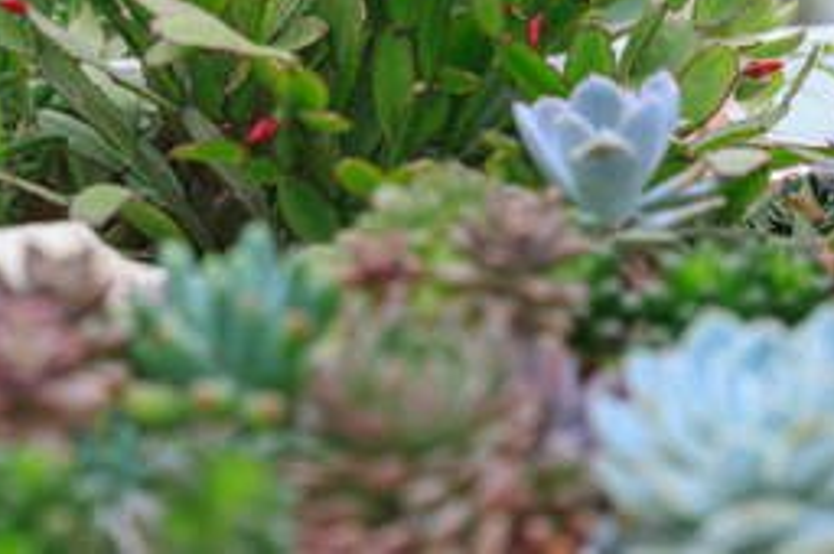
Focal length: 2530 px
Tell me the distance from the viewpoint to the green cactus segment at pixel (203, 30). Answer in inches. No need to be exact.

23 in

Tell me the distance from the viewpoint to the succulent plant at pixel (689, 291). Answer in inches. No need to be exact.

21 in

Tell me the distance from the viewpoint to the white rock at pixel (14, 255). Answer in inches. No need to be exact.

22 in

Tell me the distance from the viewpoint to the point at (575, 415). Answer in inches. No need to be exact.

20 in

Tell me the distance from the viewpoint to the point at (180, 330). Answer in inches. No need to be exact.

19 in

